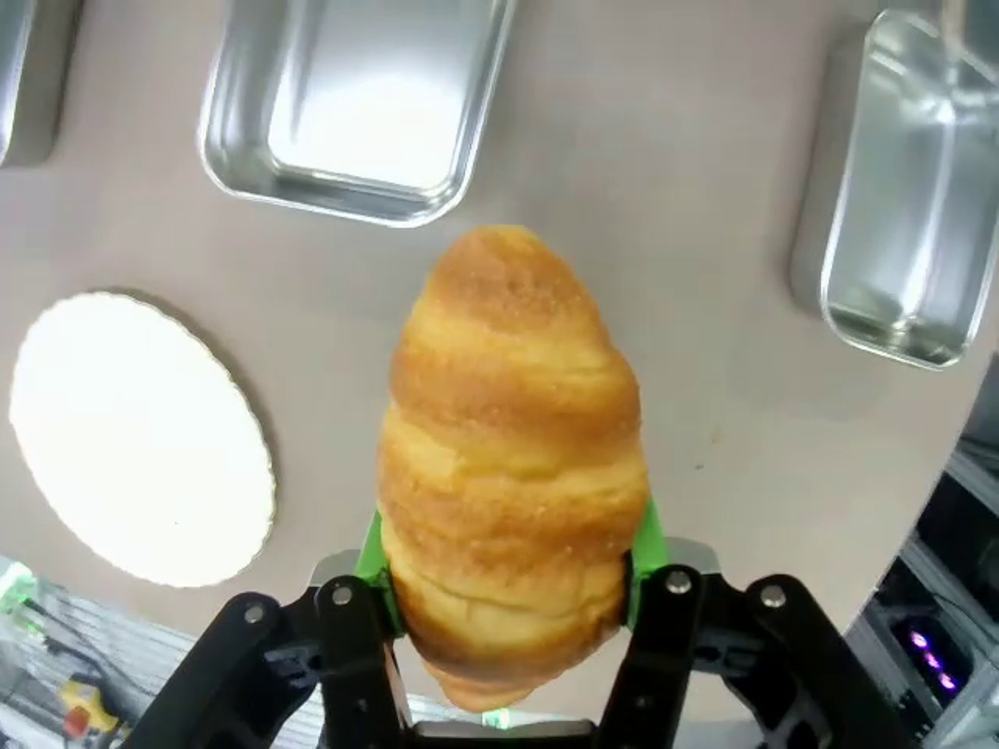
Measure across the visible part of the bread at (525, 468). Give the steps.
Physical span ≈ 5.3 cm
Edge pixels: (378, 468), (647, 468)
Apparent span = 647 − 378 = 269 px
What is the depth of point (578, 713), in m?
0.42
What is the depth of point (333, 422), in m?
0.32
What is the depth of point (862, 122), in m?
0.26
